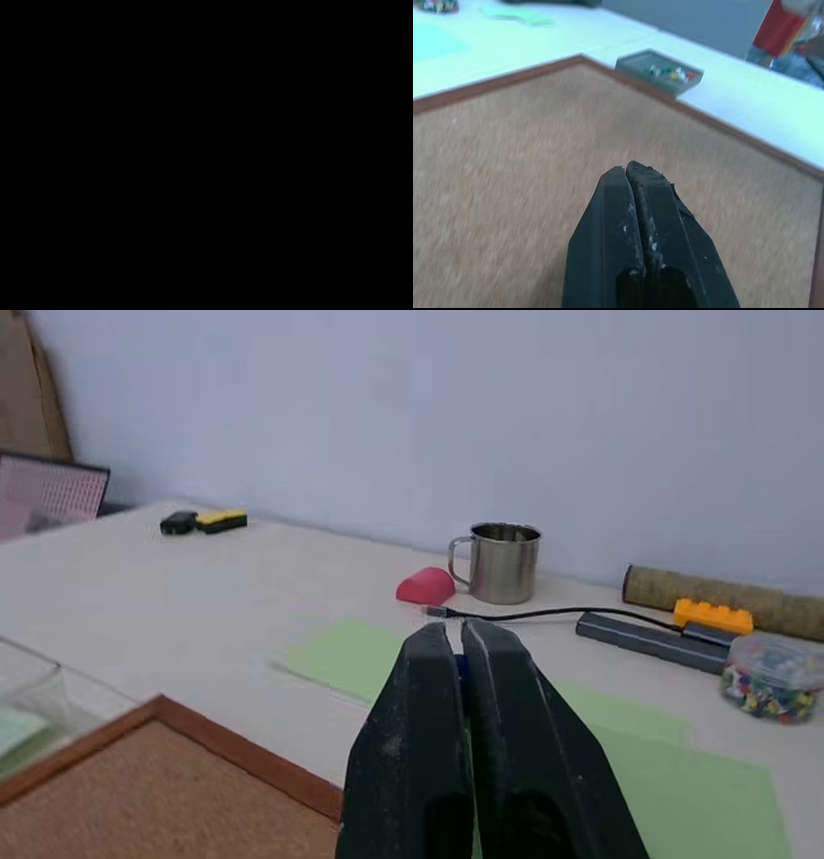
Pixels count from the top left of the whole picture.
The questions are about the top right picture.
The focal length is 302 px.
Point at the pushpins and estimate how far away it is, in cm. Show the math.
Location: (668, 73)
Opposite edges: (648, 68), (696, 77)
Apparent size = √((696 − 648)² + (77 − 68)²) = 49 px
True size ≈ 6.4 cm
Depth = focal length × true size ÷ apparent size = 302 × 6.4 ÷ 49 = 39.4 cm
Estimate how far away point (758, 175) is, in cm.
23.2
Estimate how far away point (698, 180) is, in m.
0.21
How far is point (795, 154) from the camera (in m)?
0.29
